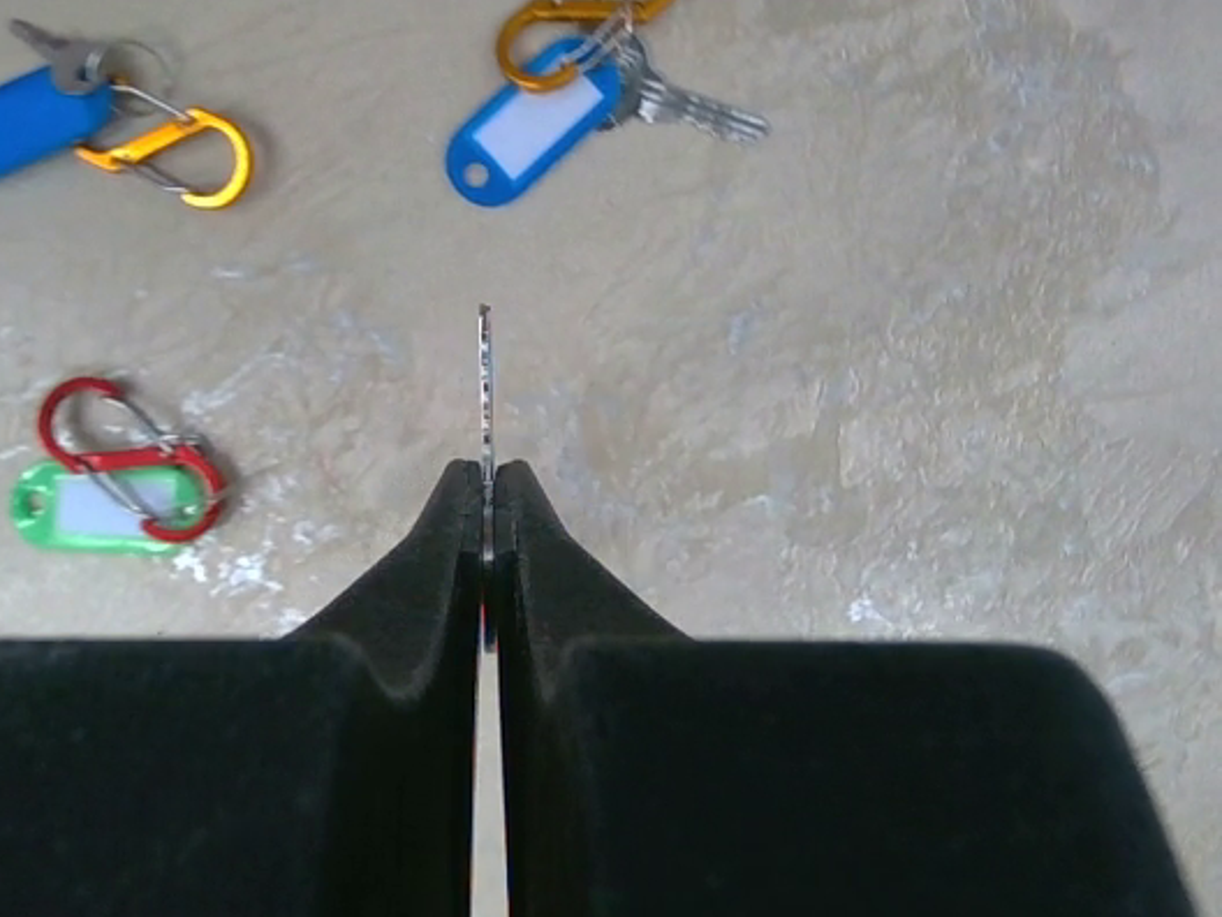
- the red clip located at (x=170, y=448) grasp width: 2.0 cm
- the yellow clip located at (x=195, y=119) distance to camera: 21.8 cm
- the red clip located at (x=170, y=448) size along longest axis: 5.1 cm
- estimated 3D distance, the yellow clip located at (x=195, y=119) to the key located at (x=653, y=100): 11.1 cm
